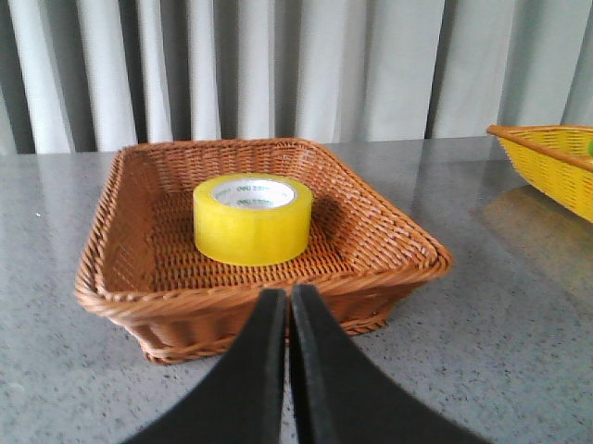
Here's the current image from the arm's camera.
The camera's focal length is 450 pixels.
Question: How wide does the hand have to open to take the tape at (252,216)? Roughly is fine.
Answer: About 4 inches.

